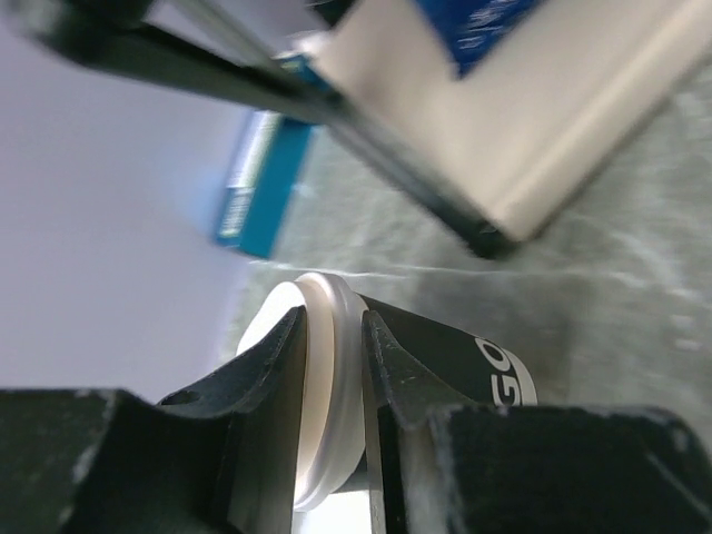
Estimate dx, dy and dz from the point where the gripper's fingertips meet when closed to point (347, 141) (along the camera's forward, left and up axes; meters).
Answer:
(0.090, -0.002, 0.088)

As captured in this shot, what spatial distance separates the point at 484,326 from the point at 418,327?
9.3 cm

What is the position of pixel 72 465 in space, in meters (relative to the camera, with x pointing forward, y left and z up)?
(0.032, 0.021, -0.014)

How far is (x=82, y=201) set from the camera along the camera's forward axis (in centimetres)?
33.1

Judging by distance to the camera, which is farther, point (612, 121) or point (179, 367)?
point (179, 367)

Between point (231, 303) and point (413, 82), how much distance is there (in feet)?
0.869

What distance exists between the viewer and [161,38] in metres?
0.122

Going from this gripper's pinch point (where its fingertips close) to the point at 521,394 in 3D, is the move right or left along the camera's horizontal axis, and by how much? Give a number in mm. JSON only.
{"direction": "right", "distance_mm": 78}

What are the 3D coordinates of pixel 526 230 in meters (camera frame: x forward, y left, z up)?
(0.231, -0.092, 0.021)

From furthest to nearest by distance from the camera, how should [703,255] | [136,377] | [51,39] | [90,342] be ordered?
[136,377], [90,342], [703,255], [51,39]

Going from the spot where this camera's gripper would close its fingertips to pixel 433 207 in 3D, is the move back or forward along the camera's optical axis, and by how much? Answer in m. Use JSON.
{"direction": "forward", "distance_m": 0.088}

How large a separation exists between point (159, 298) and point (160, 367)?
6.6cm

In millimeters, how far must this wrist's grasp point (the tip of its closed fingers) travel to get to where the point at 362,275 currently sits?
178

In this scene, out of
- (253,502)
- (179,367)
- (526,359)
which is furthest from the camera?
(179,367)

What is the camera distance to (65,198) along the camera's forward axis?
1.059 feet

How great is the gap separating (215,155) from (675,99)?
13.56 inches

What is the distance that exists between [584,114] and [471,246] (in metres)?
0.085

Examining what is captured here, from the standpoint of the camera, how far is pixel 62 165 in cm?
31.8

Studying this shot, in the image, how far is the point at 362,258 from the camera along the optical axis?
331 mm

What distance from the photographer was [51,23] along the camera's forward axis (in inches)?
3.87

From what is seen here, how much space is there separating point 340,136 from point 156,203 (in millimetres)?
209

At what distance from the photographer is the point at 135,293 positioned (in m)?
0.372

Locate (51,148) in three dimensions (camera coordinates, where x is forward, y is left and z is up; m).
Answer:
(0.311, 0.219, 0.088)

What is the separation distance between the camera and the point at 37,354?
328 millimetres

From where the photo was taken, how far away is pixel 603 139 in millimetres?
212

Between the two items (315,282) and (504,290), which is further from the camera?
(504,290)

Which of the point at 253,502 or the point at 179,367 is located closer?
the point at 253,502
